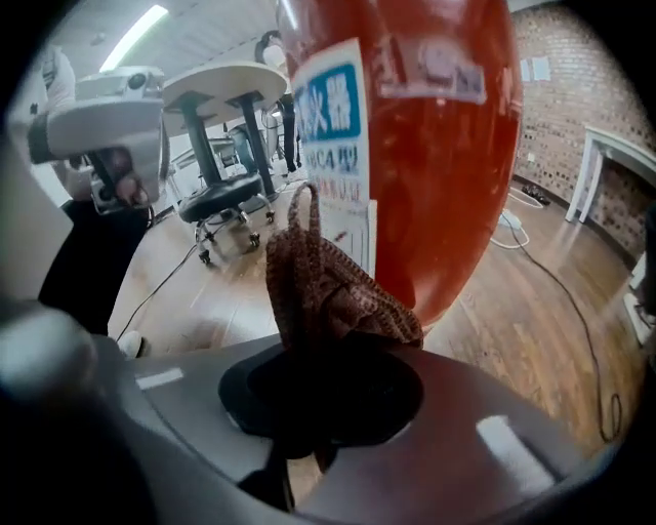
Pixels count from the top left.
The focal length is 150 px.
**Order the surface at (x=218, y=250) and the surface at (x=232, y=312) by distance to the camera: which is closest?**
The surface at (x=232, y=312), it seems.

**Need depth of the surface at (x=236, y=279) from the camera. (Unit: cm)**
It's about 38.8 cm away.

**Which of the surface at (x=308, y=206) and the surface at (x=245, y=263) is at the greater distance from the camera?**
Farther: the surface at (x=308, y=206)

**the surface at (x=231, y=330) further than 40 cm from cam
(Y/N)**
N.

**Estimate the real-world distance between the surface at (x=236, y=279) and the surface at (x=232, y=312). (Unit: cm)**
Somewhere around 10.9 cm.

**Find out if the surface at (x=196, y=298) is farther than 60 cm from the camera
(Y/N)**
N.

